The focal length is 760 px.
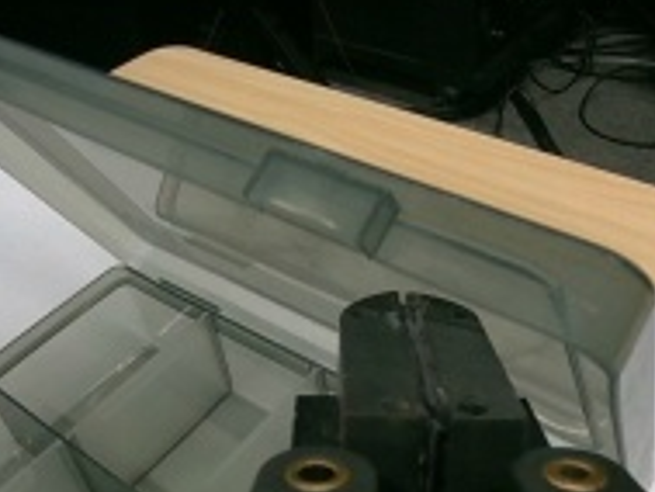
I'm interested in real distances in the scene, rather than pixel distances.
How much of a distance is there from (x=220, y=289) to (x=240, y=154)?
16.5 centimetres

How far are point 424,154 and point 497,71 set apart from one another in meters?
1.235

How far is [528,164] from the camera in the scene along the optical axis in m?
0.418

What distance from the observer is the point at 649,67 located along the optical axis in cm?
170.6

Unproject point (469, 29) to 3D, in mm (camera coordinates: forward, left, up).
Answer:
(1532, -283, 427)

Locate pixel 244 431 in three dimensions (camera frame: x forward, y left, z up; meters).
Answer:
(0.267, 0.030, -0.067)

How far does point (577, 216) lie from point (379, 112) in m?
0.152

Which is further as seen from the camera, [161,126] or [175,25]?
[175,25]

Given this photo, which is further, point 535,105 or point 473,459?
point 535,105

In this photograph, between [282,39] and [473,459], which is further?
[282,39]

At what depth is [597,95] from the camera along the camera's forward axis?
1.647 m

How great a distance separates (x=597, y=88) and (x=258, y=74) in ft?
4.345

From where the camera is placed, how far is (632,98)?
5.330ft

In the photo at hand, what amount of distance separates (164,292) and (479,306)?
0.663ft

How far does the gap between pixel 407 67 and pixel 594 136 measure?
1.361ft

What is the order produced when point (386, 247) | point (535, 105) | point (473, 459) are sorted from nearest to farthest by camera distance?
point (473, 459) < point (386, 247) < point (535, 105)

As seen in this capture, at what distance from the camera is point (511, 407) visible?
0.223ft

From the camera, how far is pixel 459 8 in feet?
4.962

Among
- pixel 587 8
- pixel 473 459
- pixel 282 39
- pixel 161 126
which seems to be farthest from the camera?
pixel 587 8

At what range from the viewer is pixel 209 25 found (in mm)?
1501

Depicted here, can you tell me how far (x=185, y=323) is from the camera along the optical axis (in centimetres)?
25.7

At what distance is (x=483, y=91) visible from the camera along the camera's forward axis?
1593mm

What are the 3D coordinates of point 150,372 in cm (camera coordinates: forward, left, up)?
(24.5, 5.8, -4.2)
